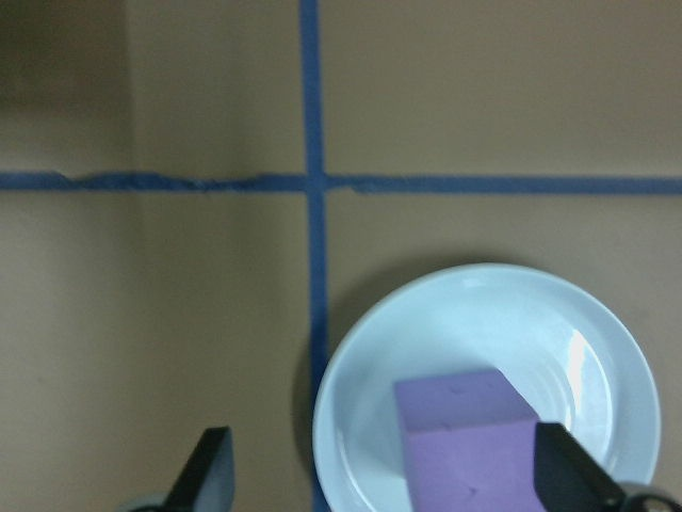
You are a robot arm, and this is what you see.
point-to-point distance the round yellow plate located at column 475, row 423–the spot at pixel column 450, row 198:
No round yellow plate in view
true distance the spot at pixel column 232, row 242 to the spot at pixel column 619, row 102:
223 mm
pale blue plate (x, y):
column 469, row 319
the spot at pixel column 647, row 179 → the purple block located at column 469, row 437 length:
172 mm
light blue plate position in the image:
column 597, row 319
